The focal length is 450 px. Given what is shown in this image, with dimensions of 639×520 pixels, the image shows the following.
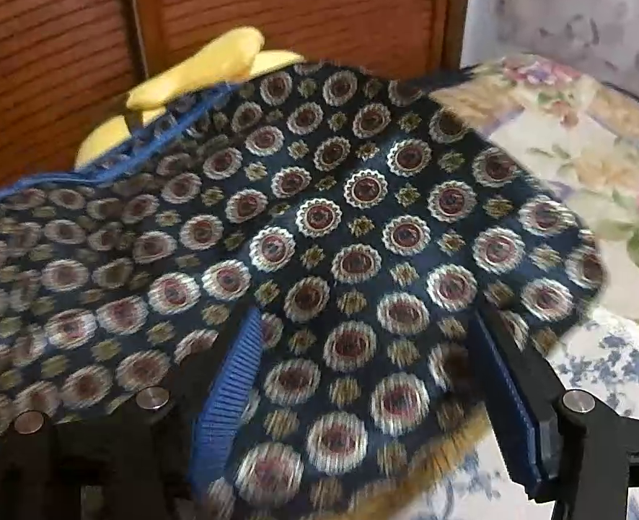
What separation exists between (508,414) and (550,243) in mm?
72

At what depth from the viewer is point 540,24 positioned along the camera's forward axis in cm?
153.5

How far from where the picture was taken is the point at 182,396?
3.15 inches

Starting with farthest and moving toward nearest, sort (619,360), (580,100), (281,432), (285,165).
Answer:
1. (580,100)
2. (619,360)
3. (285,165)
4. (281,432)

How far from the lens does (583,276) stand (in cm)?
12.3

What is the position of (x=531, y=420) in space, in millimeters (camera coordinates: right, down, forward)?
(37, 30, 70)

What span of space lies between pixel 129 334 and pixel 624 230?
72.8 centimetres

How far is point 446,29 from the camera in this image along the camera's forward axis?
965 mm

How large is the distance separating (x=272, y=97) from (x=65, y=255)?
0.413 feet

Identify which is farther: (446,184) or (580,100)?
(580,100)

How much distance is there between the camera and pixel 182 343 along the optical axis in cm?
15.5

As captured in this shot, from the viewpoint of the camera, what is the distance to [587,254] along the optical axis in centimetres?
12.6

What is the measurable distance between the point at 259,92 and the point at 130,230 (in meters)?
0.094

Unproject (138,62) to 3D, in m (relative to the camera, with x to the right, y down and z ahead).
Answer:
(-0.293, -0.297, 0.608)

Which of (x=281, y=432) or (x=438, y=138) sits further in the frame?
(x=438, y=138)

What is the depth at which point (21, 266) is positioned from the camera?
168 millimetres

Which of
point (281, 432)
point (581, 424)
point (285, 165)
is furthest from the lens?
point (285, 165)

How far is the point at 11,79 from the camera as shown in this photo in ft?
1.592

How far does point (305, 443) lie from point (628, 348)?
1.656 feet

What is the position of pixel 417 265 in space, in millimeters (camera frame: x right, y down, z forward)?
(32, 2, 141)

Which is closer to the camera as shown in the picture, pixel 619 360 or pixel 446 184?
pixel 446 184

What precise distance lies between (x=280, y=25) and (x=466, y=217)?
2.231 feet

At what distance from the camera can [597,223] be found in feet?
2.026
